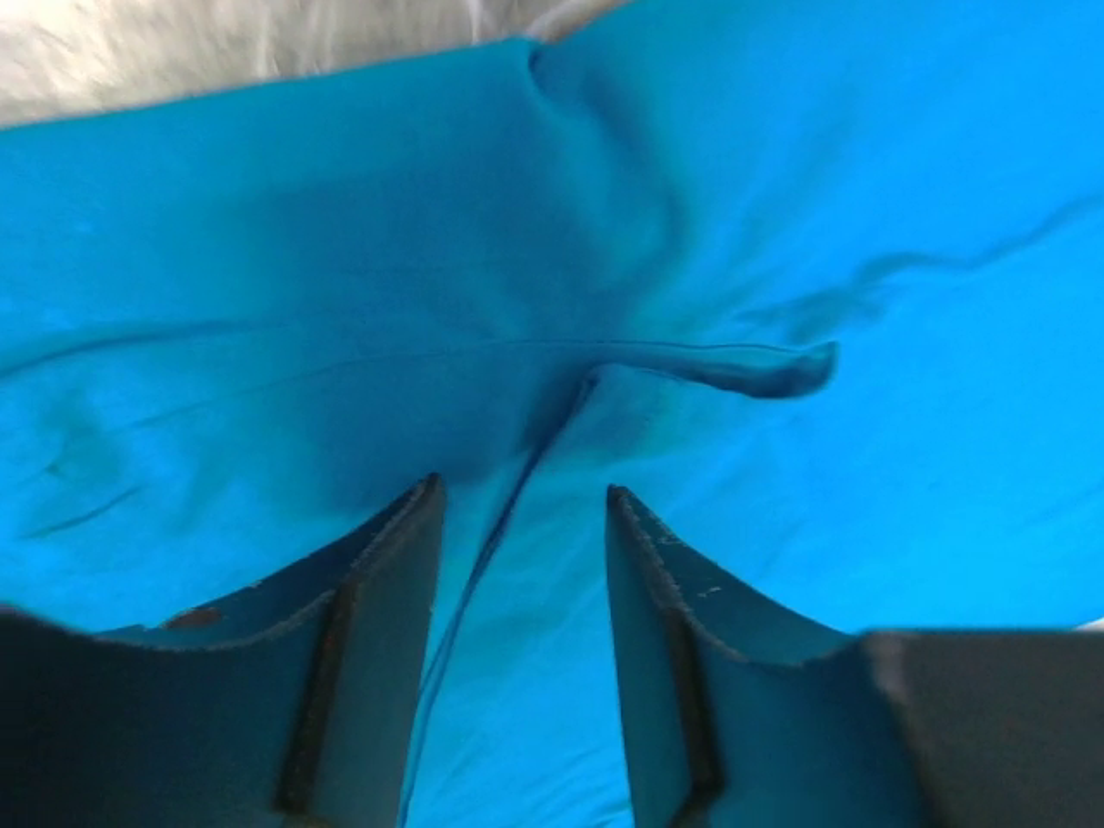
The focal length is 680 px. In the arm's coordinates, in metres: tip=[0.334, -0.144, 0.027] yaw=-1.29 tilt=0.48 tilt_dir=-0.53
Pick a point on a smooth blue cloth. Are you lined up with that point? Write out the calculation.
Smooth blue cloth: at (514, 268)
Going straight down, the gripper lands at: (505, 464)
Gap right in the picture ≈ 0.002 m
Gap up in the picture ≈ 0.048 m
Picture right, in the arm's axes = (cos(yaw), sin(yaw)) = (cos(-1.29), sin(-1.29)) = (0.277, -0.961)
Picture up, in the arm's axes = (-sin(yaw), cos(yaw)) = (0.961, 0.277)
Move = gap right · picture right + gap up · picture up = 0.002 · (0.277, -0.961) + 0.048 · (0.961, 0.277) = (0.047, 0.011) m
New position = tip + move = (0.334, -0.144) + (0.047, 0.011) = (0.381, -0.133) m
Length of the move = √(0.047² + 0.011²) = 0.048 m
Lined up (within 0.02 m)? 0.048 ≥ 0.02, so no
